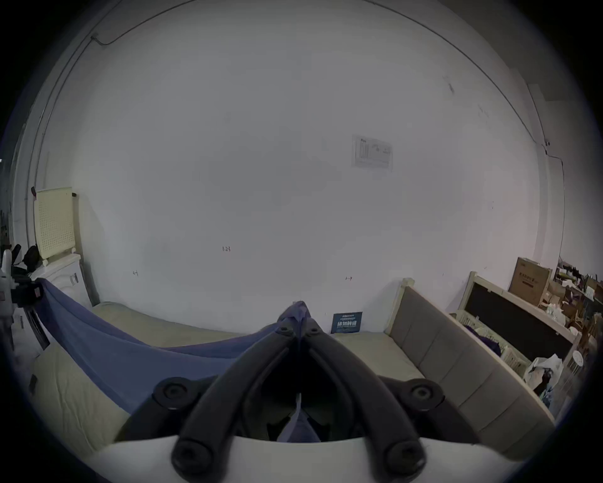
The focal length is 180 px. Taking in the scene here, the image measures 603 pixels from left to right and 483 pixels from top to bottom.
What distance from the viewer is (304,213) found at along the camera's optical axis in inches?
31.28

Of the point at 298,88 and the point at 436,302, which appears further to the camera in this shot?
the point at 436,302

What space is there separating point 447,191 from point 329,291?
0.95 meters

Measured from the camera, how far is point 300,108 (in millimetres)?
683

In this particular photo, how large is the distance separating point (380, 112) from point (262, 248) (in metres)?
0.92

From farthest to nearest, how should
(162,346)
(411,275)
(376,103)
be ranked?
(411,275)
(376,103)
(162,346)

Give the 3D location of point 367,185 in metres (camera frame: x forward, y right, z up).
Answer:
(0.792, 0.315, 0.270)

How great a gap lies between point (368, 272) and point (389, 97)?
0.97 meters

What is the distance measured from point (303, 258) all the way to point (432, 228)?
784mm

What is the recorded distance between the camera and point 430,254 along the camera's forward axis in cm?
91.4

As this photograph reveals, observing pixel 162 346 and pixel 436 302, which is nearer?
pixel 162 346

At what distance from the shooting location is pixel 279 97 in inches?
26.04

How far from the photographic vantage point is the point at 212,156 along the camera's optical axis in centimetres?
69.9

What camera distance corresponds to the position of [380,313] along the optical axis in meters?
0.95

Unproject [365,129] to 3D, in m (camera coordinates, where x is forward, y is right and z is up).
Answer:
(0.726, 0.311, 0.550)

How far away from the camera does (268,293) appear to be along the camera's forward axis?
0.86 metres

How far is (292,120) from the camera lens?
2.280ft

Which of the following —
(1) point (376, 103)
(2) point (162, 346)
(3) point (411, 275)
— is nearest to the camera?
(2) point (162, 346)

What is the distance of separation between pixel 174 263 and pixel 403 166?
51.22 inches

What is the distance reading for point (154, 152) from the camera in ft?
2.13

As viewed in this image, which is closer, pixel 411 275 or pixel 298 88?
pixel 298 88

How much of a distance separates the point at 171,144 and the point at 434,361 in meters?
1.58

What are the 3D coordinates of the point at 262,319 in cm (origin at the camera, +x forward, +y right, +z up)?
(88.2, -21.0, -41.2)
